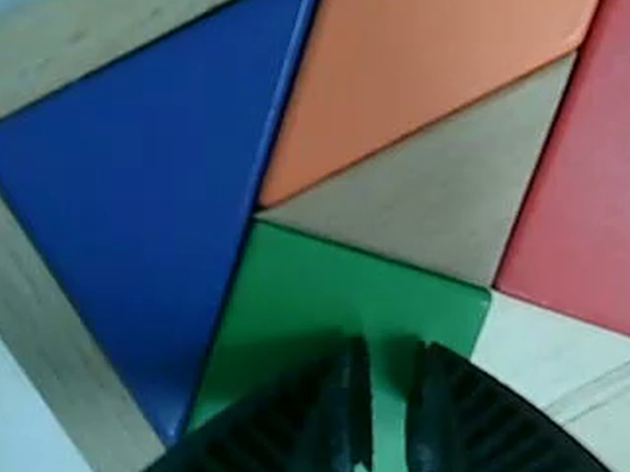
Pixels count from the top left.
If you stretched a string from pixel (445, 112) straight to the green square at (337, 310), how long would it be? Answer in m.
It's about 0.031 metres.

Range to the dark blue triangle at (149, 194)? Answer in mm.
117 millimetres, roughly.

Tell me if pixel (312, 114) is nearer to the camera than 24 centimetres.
Yes

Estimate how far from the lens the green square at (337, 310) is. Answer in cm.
12.1 centimetres or so.

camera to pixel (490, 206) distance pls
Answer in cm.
12.1 centimetres from the camera.

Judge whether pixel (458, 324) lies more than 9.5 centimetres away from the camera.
Yes

